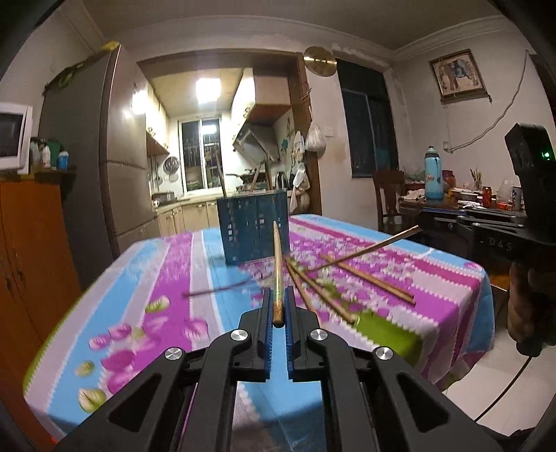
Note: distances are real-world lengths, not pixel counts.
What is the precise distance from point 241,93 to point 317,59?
1104mm

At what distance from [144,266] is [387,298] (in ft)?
1.712

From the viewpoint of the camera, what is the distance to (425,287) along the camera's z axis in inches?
10.32

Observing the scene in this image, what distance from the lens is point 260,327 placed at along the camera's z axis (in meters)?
0.087

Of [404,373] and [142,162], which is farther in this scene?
[142,162]

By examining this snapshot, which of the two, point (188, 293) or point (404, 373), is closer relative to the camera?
point (404, 373)

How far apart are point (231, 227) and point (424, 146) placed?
2462mm

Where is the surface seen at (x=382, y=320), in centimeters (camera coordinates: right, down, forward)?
(12.3, 9.8, 21.6)

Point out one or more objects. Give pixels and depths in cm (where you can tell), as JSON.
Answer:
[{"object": "blue perforated utensil holder", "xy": [254, 226], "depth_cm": 42.4}, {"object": "cluttered side table", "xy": [468, 198]}, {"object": "chair", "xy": [389, 194], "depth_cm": 193.6}, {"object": "wooden chopstick", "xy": [278, 264]}]

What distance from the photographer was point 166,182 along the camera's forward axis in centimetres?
321.0

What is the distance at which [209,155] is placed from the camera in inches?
137.40

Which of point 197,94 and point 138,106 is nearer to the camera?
point 138,106

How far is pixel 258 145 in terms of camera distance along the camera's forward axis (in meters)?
2.552

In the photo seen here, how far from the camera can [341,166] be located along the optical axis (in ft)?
5.772

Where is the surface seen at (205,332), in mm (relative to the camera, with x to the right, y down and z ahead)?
(-85, 113, 225)

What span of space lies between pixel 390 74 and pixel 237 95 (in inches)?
80.49

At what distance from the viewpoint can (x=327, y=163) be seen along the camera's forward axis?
5.601 feet

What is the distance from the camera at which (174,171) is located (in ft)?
10.563
